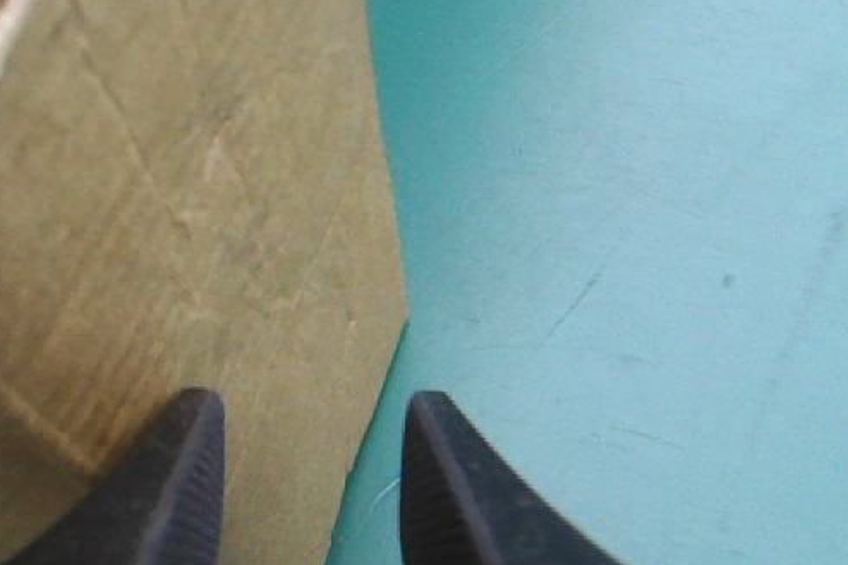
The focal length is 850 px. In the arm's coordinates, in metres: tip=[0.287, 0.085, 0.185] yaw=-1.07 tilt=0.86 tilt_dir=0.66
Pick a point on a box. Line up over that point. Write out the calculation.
Box: at (100, 200)
Spot straight below the gripper: (380, 557)
Error right in the image ~ -0.016 m
Error up in the image ~ 0.017 m
Image right, in the arm's axes = (cos(yaw), sin(yaw)) = (cos(-1.07), sin(-1.07)) = (0.480, -0.877)
Image up, in the arm's axes = (-sin(yaw), cos(yaw)) = (0.877, 0.480)
Move = error right * image right + error up * image up = -0.016 * (0.480, -0.877) + 0.017 * (0.877, 0.480) = (0.007, 0.022) m
Target = tip + move = (0.287, 0.085) + (0.007, 0.022) = (0.294, 0.107) m
Distance to move = sqrt(0.007**2 + 0.022**2) = 0.023 m
Already lined up (within 0.02 m)? 0.023 >= 0.02, so no
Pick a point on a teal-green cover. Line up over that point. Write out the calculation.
Teal-green cover: at (613, 114)
Spot straight below the gripper: (380, 557)
Error right in the image ~ 0.081 m
Error up in the image ~ 0.139 m
Image right, in the arm's axes = (cos(yaw), sin(yaw)) = (cos(-1.07), sin(-1.07)) = (0.480, -0.877)
Image up, in the arm's axes = (-sin(yaw), cos(yaw)) = (0.877, 0.480)
Move = error right * image right + error up * image up = 0.081 * (0.480, -0.877) + 0.139 * (0.877, 0.480) = (0.161, -0.004) m
Target = tip + move = (0.287, 0.085) + (0.161, -0.004) = (0.448, 0.081) m
Distance to move = sqrt(0.161**2 + (-0.004)**2) = 0.161 m
Already lined up (within 0.02 m)? 0.161 >= 0.02, so no
